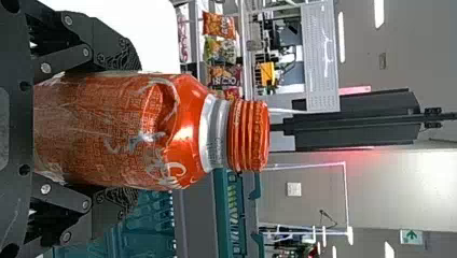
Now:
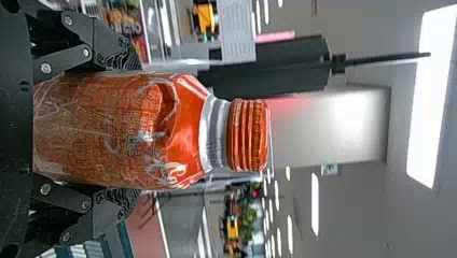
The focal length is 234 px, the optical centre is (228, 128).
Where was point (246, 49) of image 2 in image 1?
[330, 101]
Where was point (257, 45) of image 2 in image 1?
[341, 97]
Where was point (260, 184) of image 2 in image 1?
[313, 247]
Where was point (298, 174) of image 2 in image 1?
[365, 240]
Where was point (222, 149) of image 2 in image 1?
moved
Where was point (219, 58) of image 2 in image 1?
[303, 108]
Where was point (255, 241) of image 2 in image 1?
out of view
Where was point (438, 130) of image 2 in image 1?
out of view
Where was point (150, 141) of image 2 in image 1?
moved
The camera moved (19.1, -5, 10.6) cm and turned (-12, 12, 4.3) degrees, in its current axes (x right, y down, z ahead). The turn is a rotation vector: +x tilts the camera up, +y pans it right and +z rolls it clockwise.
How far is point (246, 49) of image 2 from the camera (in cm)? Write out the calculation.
Match in image 1: (330, 101)
Lens distortion: small
Corrected for the turn = (330, 101) rotated by (12, -12, -4.3) degrees = (275, 47)
Parallax in x = 275 - 246 = 29 px
Pixels from centre = 275 - 228 = 47 px
Depth = (focal length × move right - pixels from centre × move ahead) / parallax = (234 × 19.1 - 47 × 10.6) / 29 = (4469.4 - 498.2) / 29 = 3971.2 / 29 = 136.9 cm
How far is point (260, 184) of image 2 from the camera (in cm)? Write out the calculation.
Match in image 1: (313, 247)
Lens distortion: small
Corrected for the turn = (313, 247) rotated by (12, -12, -4.3) degrees = (262, 182)
Parallax in x = 262 - 260 = 2 px, too small to triangulate
Estimated depth ≈ 761.4 cm
